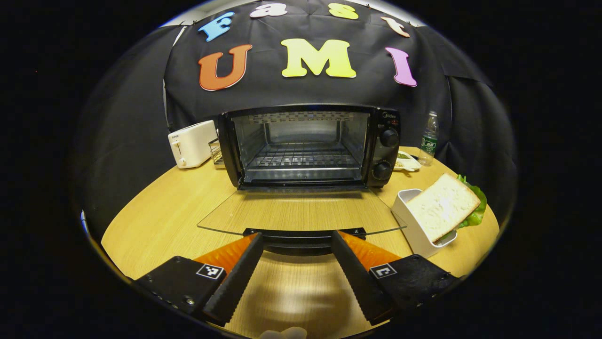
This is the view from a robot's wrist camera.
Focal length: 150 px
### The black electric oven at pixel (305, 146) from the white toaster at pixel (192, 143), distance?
38.0cm

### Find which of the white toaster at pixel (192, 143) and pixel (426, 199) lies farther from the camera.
the white toaster at pixel (192, 143)

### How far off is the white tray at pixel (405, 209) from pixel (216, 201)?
37.1cm

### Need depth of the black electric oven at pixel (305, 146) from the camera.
44.0cm

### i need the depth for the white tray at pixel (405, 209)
18.9cm

